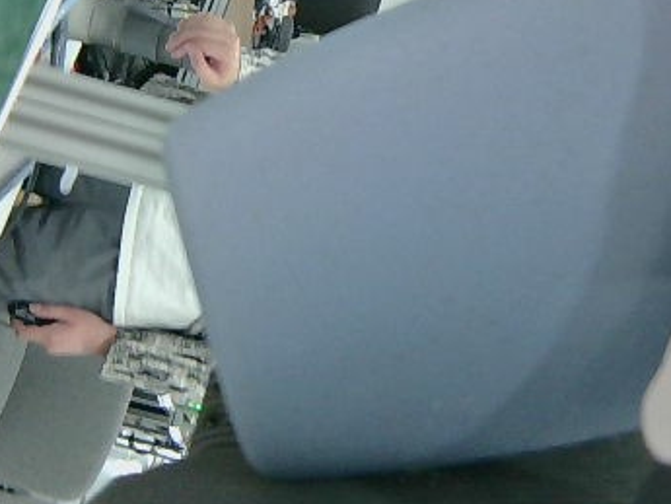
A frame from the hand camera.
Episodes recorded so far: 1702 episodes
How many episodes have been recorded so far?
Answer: A total of 1702 episodes have been recorded so far.
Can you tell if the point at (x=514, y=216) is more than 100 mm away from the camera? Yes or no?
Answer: Yes.
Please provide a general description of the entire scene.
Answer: A large, smooth, blue-grey object fills much of the view and blocks what lies behind it. To its left, a person wearing patterned sleeves and dark trousers is partly visible, with one hand holding a small black object. The background appears to be a cluttered indoor space.
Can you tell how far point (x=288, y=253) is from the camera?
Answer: 146 mm from the camera.
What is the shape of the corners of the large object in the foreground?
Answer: Rounded.
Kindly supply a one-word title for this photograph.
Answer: Obstructed
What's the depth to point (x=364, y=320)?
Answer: I'd say 139 mm.
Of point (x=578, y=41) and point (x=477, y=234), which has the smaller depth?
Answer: Point (x=578, y=41) sits closer.
